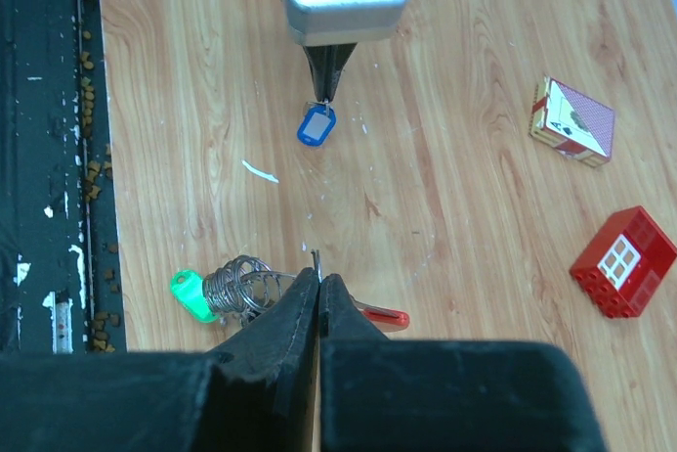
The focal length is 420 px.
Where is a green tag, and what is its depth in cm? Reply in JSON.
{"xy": [188, 282], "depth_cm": 30.2}
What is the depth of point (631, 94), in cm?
50.5
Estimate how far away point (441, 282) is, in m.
0.373
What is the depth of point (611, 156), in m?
0.442
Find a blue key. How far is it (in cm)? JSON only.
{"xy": [319, 117], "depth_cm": 31.4}
